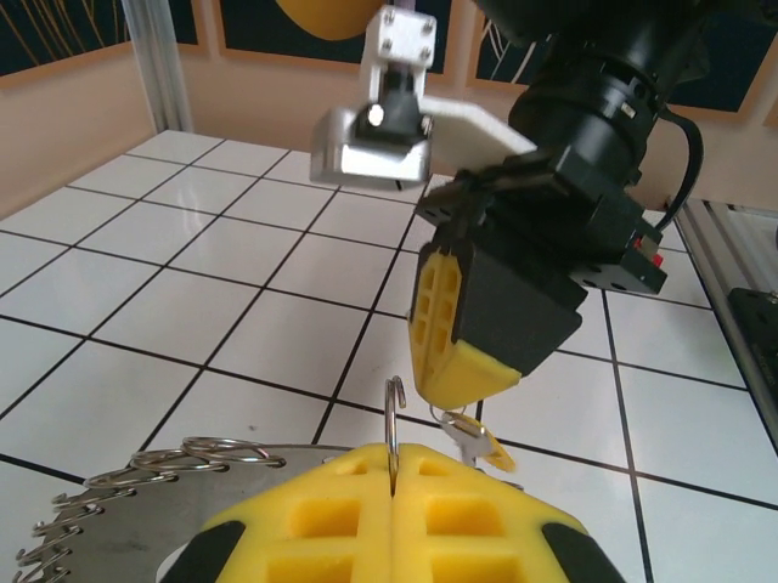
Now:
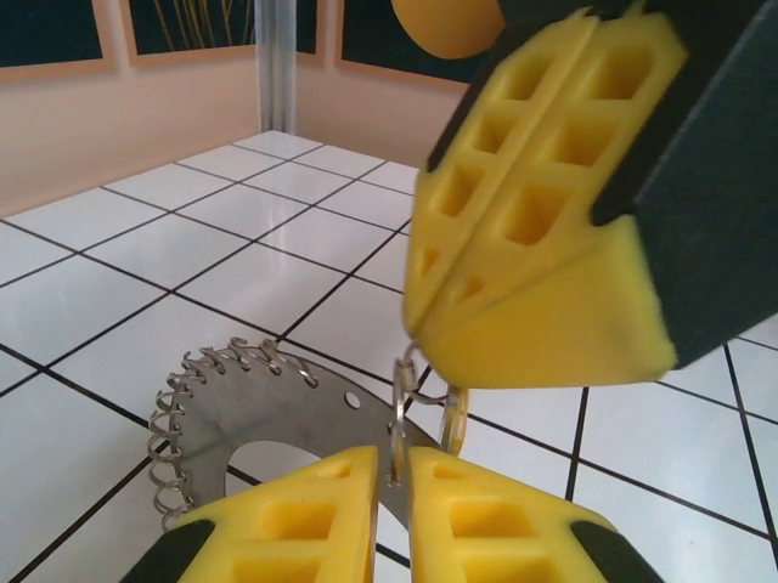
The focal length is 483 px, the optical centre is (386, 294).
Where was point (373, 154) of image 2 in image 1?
[276, 145]
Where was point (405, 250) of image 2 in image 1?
[316, 252]
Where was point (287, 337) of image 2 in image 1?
[210, 365]
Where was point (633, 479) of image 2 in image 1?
[526, 444]
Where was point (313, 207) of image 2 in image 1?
[220, 217]
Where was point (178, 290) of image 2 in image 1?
[93, 335]
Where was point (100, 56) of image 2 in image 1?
out of view
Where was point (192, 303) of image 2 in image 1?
[111, 346]
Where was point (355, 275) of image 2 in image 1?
[269, 287]
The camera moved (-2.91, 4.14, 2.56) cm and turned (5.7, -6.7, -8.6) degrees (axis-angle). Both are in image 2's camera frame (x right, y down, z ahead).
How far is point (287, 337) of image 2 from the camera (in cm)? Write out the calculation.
In image 1: (210, 365)
Lens distortion: small
Corrected for the turn = (210, 365) rotated by (-5.7, 6.7, 8.6) degrees = (257, 389)
Shift in y = 389 − 337 = 52 px
Pixels from centre = 389 − 294 = 95 px
Depth = (focal length × move down − pixels from centre × move ahead) / shift = (483 × 4.14 − 95 × 2.56) / 52 = (1999.62 − 243.2) / 52 = 1756.42 / 52 = 33.8 cm
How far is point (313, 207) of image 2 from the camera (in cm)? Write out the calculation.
In image 1: (220, 217)
Lens distortion: small
Corrected for the turn = (220, 217) rotated by (-5.7, 6.7, 8.6) degrees = (292, 248)
Shift in y = 248 − 207 = 41 px
Pixels from centre = 248 − 294 = -46 px
Depth = (focal length × move down − pixels from centre × move ahead) / shift = (483 × 4.14 − (-46) × 2.56) / 41 = (1999.62 − (-117.76)) / 41 = 2117.38 / 41 = 51.6 cm
